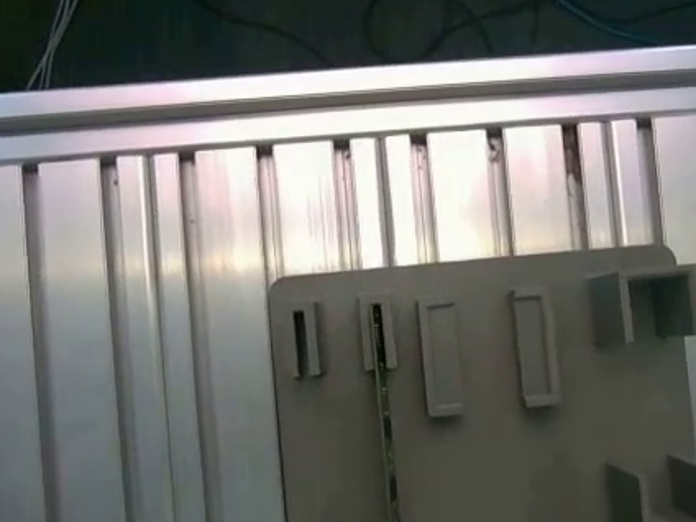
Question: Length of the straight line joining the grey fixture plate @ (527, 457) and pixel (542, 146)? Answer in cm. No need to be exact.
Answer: 16 cm

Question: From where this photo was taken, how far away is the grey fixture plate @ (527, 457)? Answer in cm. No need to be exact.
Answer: 31 cm

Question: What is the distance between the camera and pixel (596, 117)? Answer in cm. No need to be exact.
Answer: 34 cm

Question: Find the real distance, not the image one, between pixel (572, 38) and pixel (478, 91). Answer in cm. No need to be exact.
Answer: 98 cm

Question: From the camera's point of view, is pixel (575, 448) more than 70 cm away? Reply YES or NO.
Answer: NO

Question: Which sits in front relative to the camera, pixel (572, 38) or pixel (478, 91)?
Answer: Pixel (478, 91)

